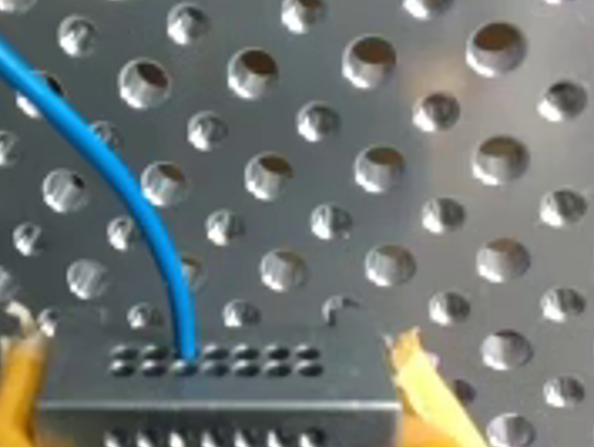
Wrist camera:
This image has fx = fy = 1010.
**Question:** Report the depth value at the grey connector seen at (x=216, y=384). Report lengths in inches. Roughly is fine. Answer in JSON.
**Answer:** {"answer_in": 5}

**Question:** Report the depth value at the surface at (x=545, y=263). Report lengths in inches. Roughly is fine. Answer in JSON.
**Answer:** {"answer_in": 7}

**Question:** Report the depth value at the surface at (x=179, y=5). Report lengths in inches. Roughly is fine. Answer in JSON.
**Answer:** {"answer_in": 7}

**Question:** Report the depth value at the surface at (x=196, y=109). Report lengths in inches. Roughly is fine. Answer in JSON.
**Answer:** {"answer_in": 7}

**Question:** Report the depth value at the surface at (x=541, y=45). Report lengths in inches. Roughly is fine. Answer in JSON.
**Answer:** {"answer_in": 7}

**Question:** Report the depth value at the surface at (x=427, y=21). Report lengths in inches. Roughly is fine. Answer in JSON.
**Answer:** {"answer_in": 7}

